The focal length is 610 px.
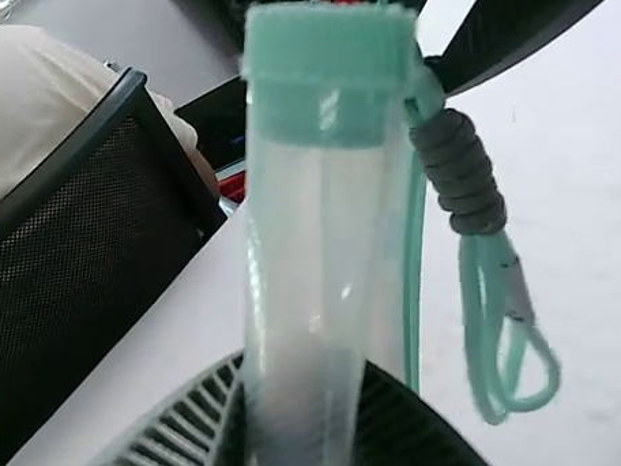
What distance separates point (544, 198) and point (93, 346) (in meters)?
0.537

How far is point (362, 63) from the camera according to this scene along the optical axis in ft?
0.300

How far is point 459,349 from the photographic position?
375mm

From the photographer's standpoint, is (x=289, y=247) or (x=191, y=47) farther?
(x=191, y=47)

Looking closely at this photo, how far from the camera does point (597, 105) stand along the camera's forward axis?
1.536ft

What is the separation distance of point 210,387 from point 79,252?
601 millimetres

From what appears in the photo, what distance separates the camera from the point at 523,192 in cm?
44.6

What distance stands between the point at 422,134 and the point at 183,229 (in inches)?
26.32

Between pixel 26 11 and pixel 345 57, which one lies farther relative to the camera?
pixel 26 11

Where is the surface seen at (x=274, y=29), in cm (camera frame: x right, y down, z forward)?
(-0.5, -3.0, 9.2)

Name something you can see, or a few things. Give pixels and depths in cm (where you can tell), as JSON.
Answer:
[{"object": "pouch", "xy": [317, 322], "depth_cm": 10.6}, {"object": "black mesh chair", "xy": [23, 281]}]

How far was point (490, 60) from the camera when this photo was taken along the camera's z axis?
0.148 metres

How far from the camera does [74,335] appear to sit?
699 millimetres

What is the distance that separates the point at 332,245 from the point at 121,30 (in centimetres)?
265.0

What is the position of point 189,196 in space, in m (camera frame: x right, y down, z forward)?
(-0.159, -0.047, 0.809)

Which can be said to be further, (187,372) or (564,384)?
(187,372)

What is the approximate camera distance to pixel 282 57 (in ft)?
0.301

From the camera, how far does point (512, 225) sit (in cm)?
42.9
